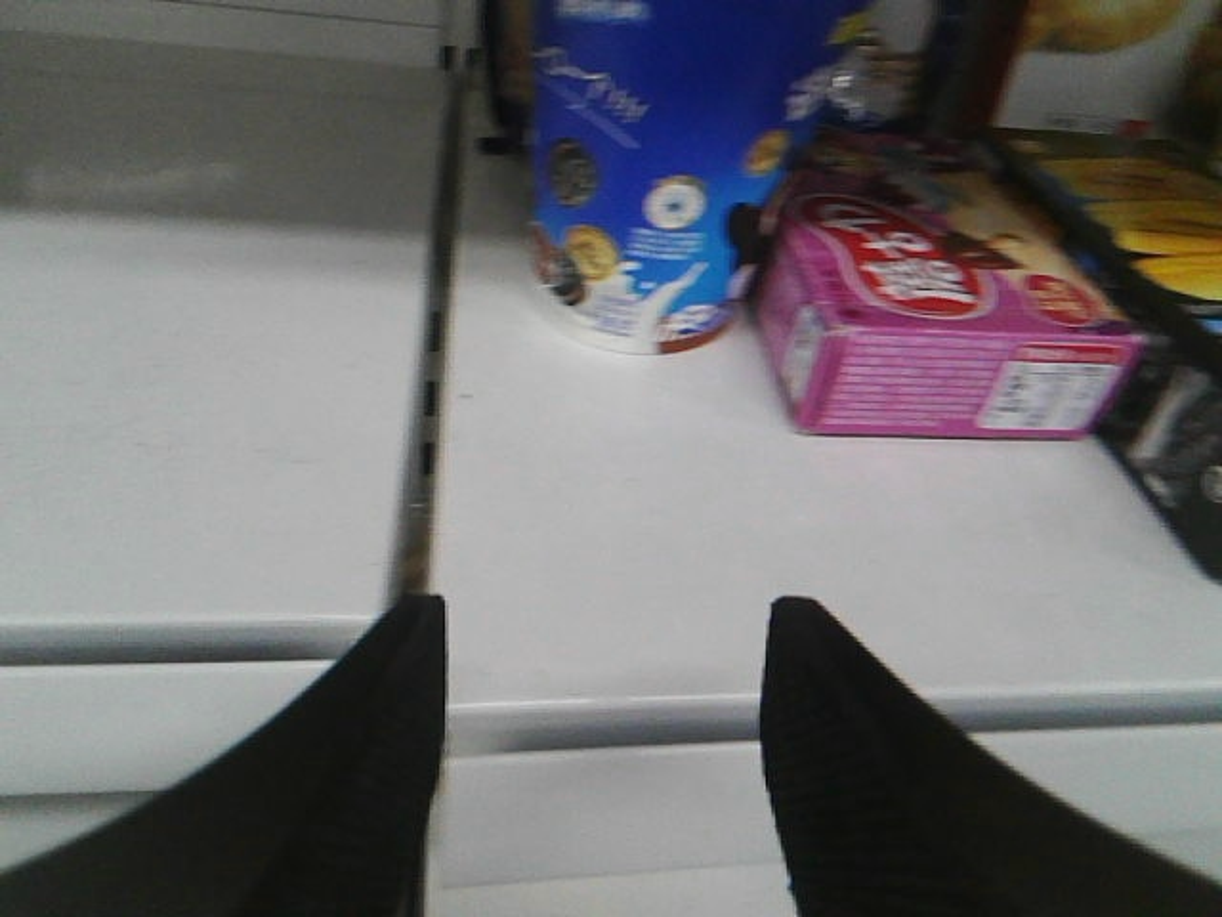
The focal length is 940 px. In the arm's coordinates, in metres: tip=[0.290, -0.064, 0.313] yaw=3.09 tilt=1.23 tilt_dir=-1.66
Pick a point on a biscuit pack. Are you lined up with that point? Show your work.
Biscuit pack: pixel (923, 310)
Going straight down, the gripper lands at: (562, 864)
Offset right in the picture ≈ 0.087 m
Offset up in the picture ≈ 0.136 m
Picture right, in the arm's axes = (cos(yaw), sin(yaw)) = (cos(3.09), sin(3.09)) = (-0.999, 0.052)
Picture up, in the arm's axes = (-sin(yaw), cos(yaw)) = (-0.052, -0.999)
Move = offset right · picture right + offset up · picture up = 0.087 · (-0.999, 0.052) + 0.136 · (-0.052, -0.999) = (-0.094, -0.131) m
New position = tip + move = (0.290, -0.064) + (-0.094, -0.131) = (0.196, -0.195) m
Length of the move = √((-0.094)² + (-0.131)²) = 0.161 m
Lined up (within 0.02 m)? 0.161 ≥ 0.02, so no
